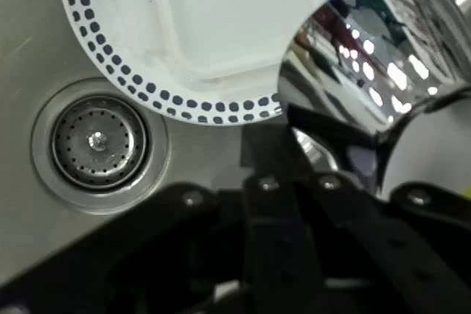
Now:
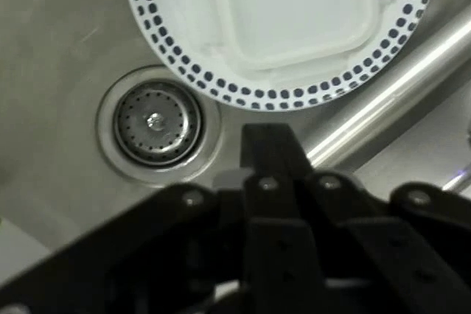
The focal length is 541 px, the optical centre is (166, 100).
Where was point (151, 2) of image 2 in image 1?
[87, 7]
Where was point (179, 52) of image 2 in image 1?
[118, 62]
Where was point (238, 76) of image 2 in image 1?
[183, 87]
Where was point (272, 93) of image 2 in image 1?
[220, 106]
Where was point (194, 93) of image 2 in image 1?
[137, 109]
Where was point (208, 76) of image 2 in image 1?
[151, 87]
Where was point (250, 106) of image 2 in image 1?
[196, 120]
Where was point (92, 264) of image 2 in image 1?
on the gripper
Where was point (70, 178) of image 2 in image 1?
[3, 205]
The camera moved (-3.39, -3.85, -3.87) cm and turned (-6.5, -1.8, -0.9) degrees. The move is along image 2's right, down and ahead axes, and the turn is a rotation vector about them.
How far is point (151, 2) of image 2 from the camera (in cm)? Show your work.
Match in image 1: (87, 7)
Lens distortion: small
Corrected for the turn = (87, 7) rotated by (6.5, 1.8, 0.9) degrees = (104, -58)
Disparity in y = -58 - 2 = -60 px
Pixels from centre = -58 - 100 = -158 px
Depth = (focal length * move down - pixels from centre * move ahead) / disparity = (541 * (-3.85) - (-158) * (-3.87)) / (-60) = (-2082.85 - 611.46) / (-60) = -2694.31 / (-60) = 44.9 cm
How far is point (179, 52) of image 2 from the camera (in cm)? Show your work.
Match in image 1: (118, 62)
Lens distortion: small
Corrected for the turn = (118, 62) rotated by (6.5, 1.8, 0.9) degrees = (136, -1)
Disparity in y = -1 - 52 = -53 px
Pixels from centre = -1 - 100 = -101 px
Depth = (focal length * move down - pixels from centre * move ahead) / disparity = (541 * (-3.85) - (-101) * (-3.87)) / (-53) = (-2082.85 - 390.87) / (-53) = -2473.72 / (-53) = 46.7 cm
